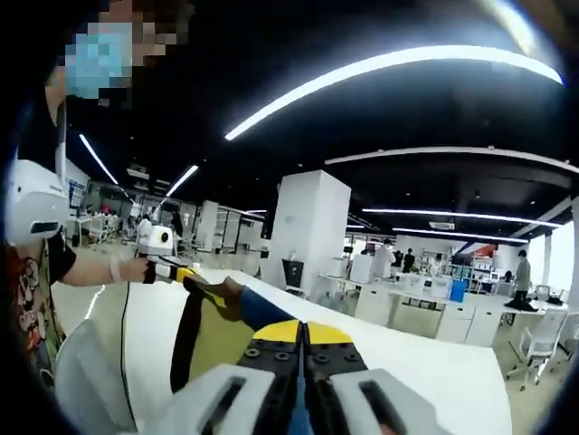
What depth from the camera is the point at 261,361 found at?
0.06 meters

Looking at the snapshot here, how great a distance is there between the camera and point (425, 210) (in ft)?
13.84

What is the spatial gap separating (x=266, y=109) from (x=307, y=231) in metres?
1.99

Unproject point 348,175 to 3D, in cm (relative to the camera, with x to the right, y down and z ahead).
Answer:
(101.8, -112.2, 365.5)

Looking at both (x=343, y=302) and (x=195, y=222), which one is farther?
(x=195, y=222)

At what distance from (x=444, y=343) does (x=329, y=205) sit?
2.95 meters

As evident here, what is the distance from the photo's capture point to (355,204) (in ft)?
17.14

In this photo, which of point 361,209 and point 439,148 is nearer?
point 439,148

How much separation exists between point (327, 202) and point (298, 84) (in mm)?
2191

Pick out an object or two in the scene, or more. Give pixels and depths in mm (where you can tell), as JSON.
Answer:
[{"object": "table", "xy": [425, 371], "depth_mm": 445}, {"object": "garment", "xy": [217, 340]}, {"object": "white column", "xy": [308, 227], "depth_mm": 3156}]

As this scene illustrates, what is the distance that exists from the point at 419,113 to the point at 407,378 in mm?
2422

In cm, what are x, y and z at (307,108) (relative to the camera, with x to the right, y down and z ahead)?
(10.9, -152.3, 202.2)

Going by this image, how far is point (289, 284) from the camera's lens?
9.242ft

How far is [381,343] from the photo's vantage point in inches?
28.72

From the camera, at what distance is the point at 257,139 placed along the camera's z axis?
9.292ft

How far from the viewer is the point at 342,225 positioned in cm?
367.8

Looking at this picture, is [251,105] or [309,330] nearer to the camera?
[309,330]

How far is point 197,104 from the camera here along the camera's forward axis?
1.99 meters
